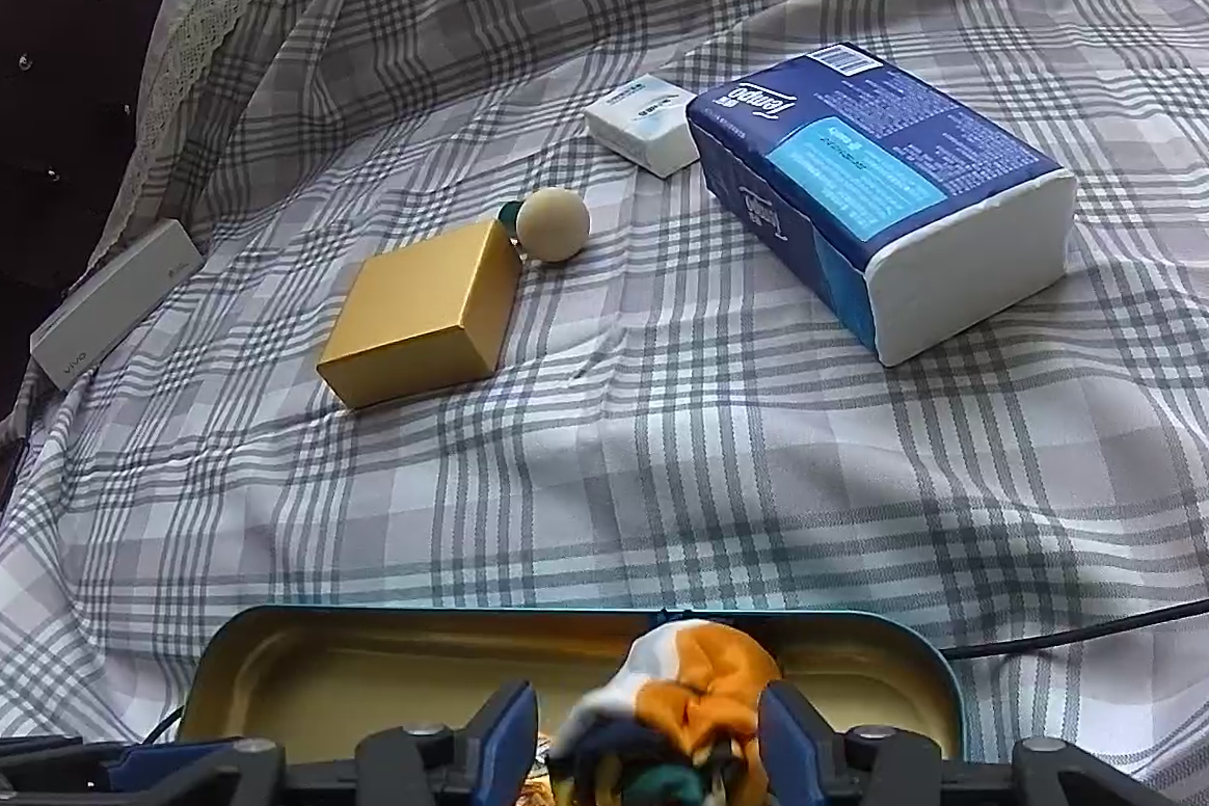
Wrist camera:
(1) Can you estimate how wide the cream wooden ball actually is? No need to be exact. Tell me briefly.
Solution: The cream wooden ball is approximately 4 centimeters in width.
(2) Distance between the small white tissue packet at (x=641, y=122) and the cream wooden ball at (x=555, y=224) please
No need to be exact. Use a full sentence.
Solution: The vector from the small white tissue packet at (x=641, y=122) to the cream wooden ball at (x=555, y=224) has a length of 9 centimeters.
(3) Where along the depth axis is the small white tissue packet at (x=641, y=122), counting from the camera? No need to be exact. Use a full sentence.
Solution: The depth at the small white tissue packet at (x=641, y=122) is 40 centimeters.
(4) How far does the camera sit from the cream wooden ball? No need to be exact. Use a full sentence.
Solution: The cream wooden ball lies at roughly 37 centimeters from the camera.
